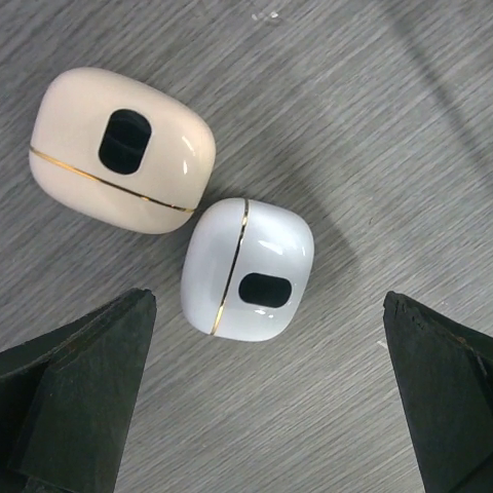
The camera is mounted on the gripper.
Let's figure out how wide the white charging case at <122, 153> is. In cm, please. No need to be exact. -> roughly 5 centimeters
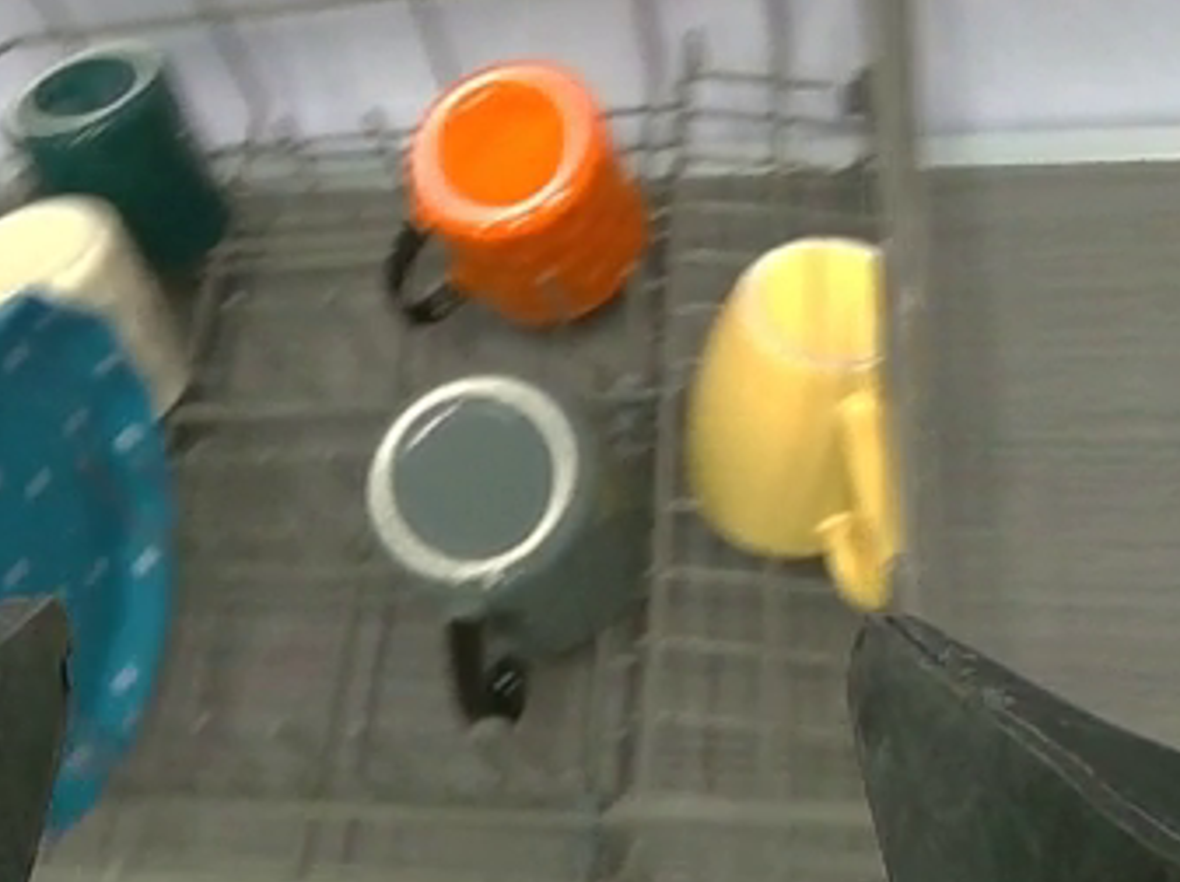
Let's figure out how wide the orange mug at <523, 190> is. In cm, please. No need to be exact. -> roughly 10 centimeters
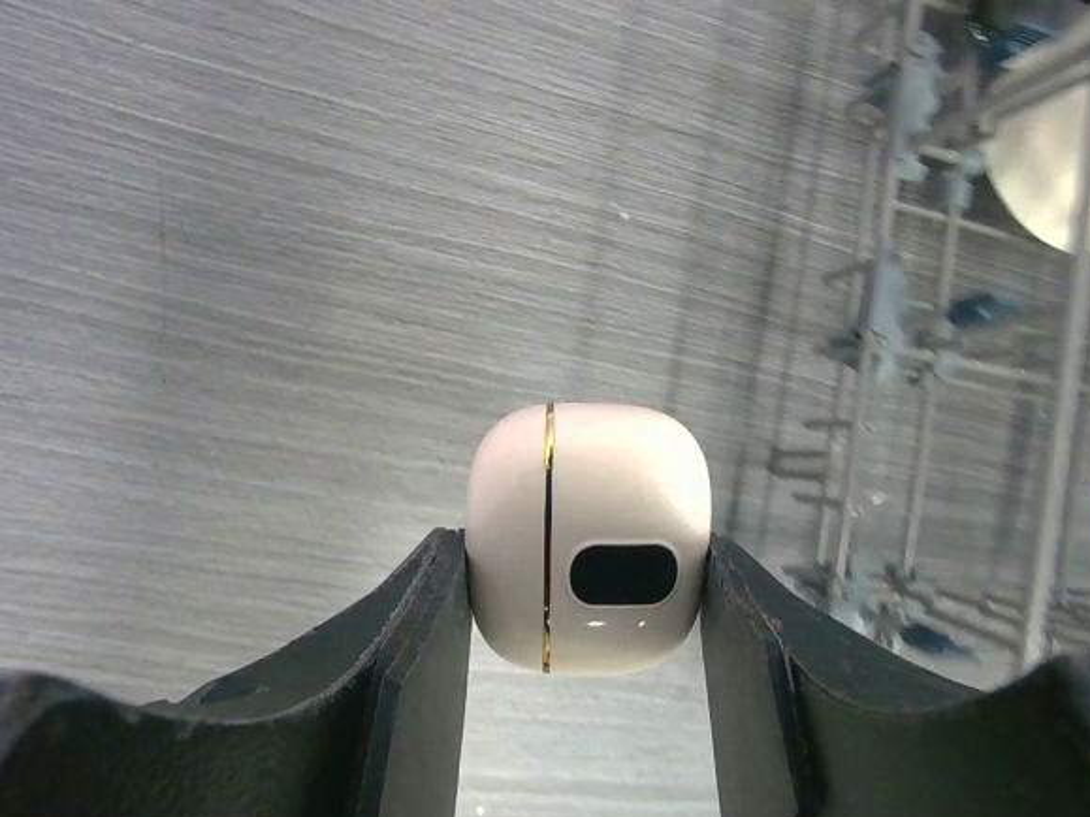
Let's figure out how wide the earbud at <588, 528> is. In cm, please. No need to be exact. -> roughly 4 centimeters
